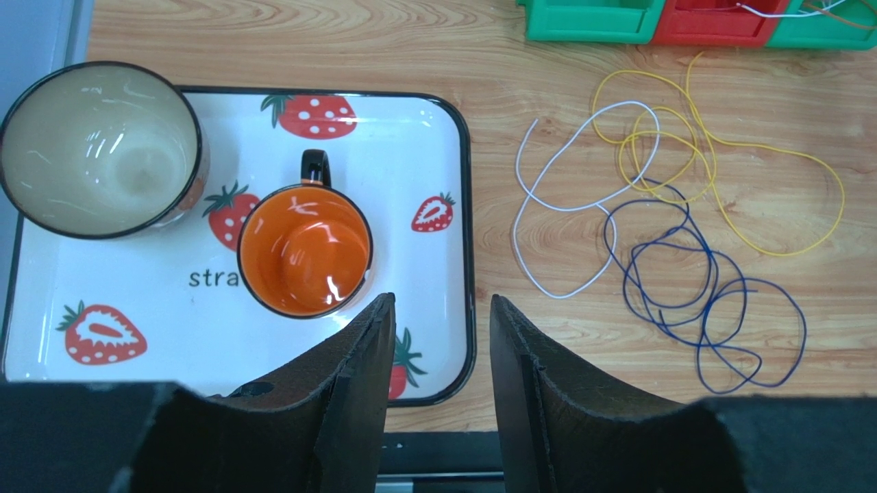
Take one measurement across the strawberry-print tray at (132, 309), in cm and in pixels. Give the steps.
Physical span ≈ 36.5 cm
Opposite edges: (17, 236), (471, 251)
Span in the image = sqrt((471 - 17)^2 + (251 - 236)^2) = 454 px
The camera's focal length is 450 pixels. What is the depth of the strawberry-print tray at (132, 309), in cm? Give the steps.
Distance from the camera = focal length * physical span / span in the image = 450 * 36.5 / 454 = 36.2 cm
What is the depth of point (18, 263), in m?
0.347
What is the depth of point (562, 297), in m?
0.396
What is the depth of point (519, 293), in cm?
39.3
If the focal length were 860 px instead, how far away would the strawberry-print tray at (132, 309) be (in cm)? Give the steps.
Distance from the camera = focal length * physical span / span in the image = 860 * 36.5 / 454 = 69.1 cm
